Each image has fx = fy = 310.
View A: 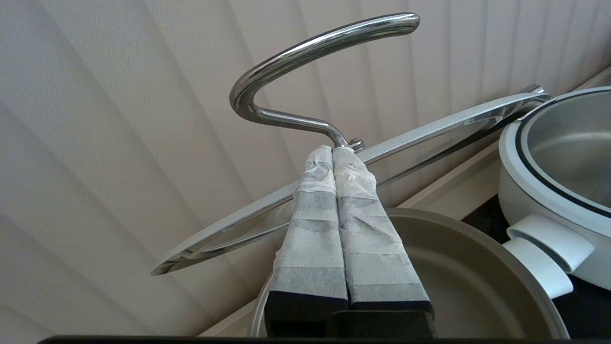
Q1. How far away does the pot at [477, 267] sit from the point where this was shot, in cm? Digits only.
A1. 38.7

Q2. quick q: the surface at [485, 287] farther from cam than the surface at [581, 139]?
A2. no

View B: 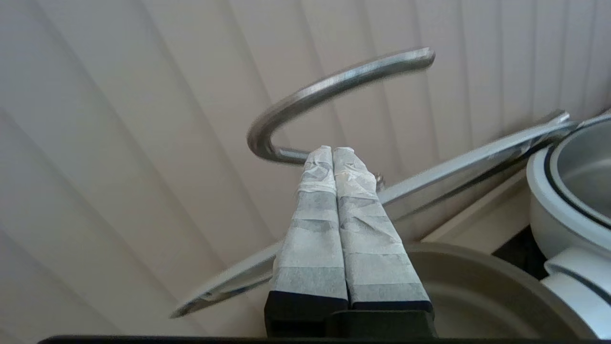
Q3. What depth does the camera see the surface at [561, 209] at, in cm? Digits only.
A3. 35.8

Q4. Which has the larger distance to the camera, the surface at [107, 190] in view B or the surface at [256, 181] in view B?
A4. surface at [256, 181] in view B

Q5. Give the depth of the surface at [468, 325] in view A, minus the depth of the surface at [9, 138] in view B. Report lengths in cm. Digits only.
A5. 12.7

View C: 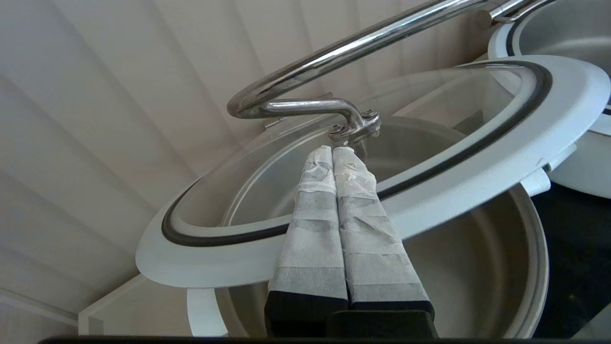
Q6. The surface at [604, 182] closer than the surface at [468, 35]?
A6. yes

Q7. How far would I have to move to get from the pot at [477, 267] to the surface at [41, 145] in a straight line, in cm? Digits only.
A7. 46.6

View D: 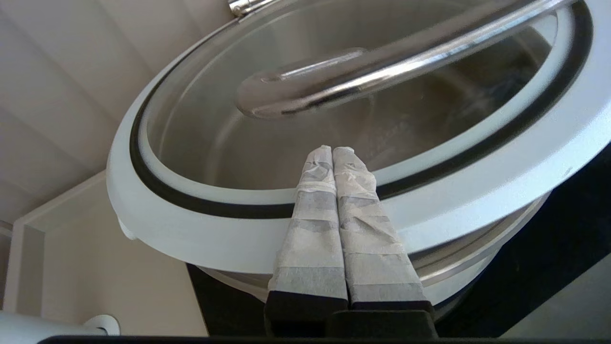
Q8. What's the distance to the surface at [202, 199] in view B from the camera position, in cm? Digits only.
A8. 35.2

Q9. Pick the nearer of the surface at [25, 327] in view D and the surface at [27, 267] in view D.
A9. surface at [25, 327] in view D

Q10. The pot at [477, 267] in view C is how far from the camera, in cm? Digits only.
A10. 32.5

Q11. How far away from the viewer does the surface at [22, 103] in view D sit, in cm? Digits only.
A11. 32.6

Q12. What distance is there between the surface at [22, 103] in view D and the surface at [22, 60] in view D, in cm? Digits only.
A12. 5.0

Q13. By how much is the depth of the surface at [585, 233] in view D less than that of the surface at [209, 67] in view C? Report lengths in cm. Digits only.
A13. 8.9

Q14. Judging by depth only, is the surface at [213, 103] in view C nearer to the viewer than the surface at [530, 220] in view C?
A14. no

